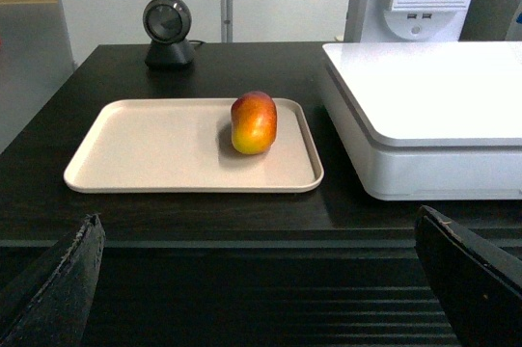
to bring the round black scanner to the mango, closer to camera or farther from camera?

closer

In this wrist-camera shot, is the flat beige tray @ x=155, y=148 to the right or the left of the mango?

left

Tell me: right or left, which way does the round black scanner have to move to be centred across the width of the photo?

right

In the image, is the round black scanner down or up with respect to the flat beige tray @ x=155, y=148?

up

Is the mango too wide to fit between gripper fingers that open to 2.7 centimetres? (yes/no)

yes

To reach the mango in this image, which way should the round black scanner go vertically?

down

